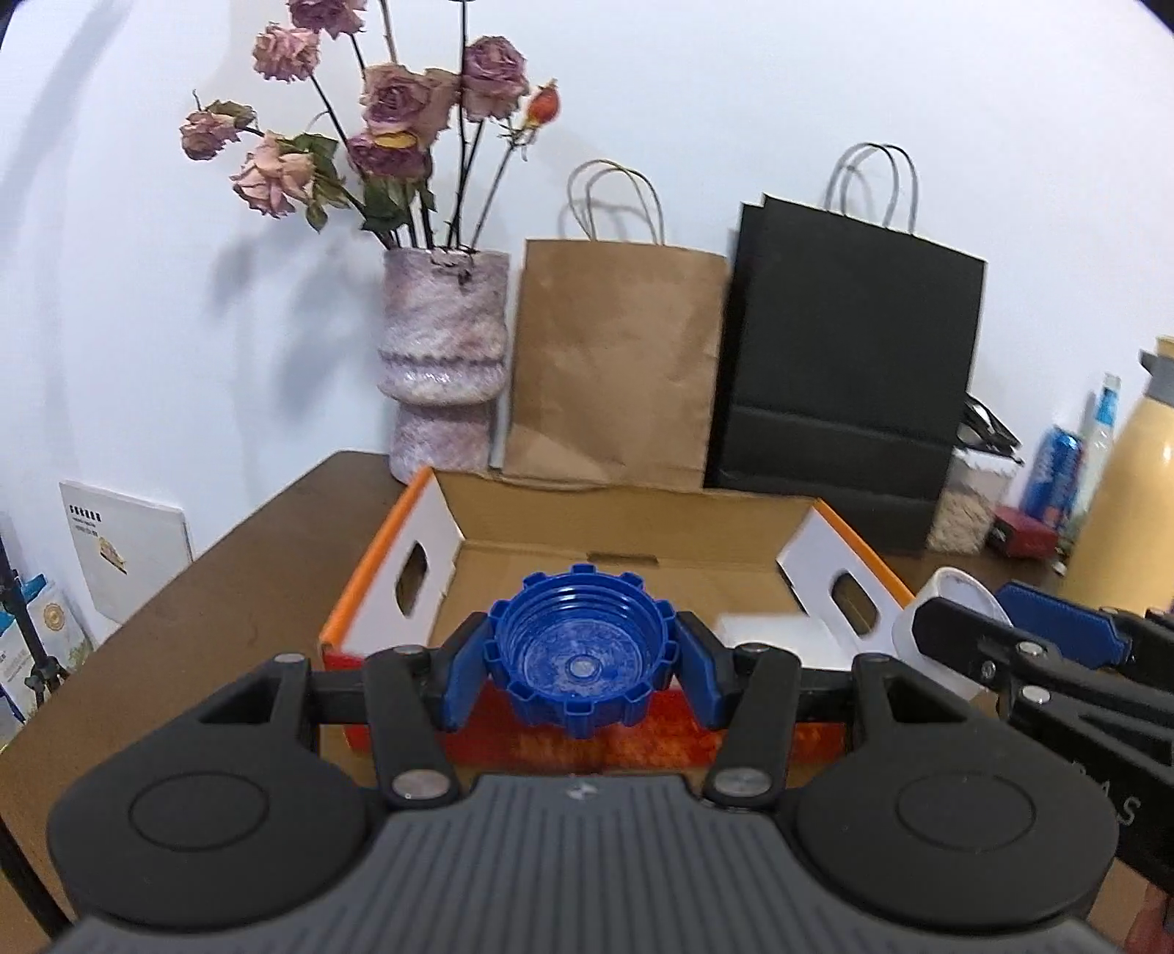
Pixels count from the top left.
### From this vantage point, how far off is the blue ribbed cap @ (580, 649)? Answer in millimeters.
~150 millimeters

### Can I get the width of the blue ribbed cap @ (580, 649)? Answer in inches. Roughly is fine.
~2 inches

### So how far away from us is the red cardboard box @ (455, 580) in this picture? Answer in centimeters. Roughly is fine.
~40 centimeters

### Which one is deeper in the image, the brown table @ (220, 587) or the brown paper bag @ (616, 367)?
The brown paper bag

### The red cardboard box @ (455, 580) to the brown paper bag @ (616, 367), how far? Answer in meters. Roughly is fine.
~0.26 meters

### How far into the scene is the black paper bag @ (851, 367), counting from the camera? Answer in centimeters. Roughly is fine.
~47 centimeters

